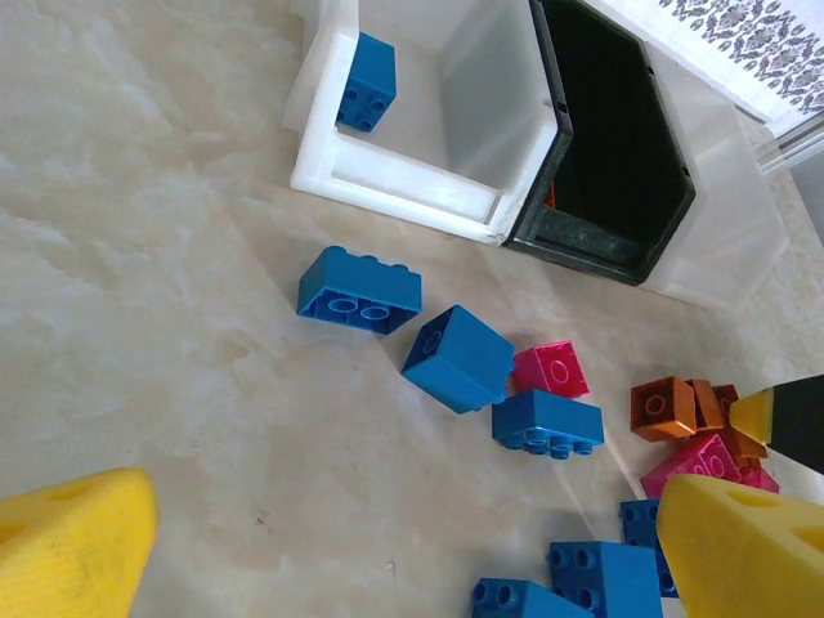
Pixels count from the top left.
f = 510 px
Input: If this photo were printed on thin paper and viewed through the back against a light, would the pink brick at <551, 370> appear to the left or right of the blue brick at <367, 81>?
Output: left
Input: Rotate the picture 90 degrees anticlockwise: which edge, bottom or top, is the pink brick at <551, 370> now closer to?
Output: top
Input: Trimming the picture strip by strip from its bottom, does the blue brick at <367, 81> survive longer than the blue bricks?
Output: yes
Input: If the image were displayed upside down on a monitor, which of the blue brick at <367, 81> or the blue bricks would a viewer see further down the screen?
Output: the blue brick
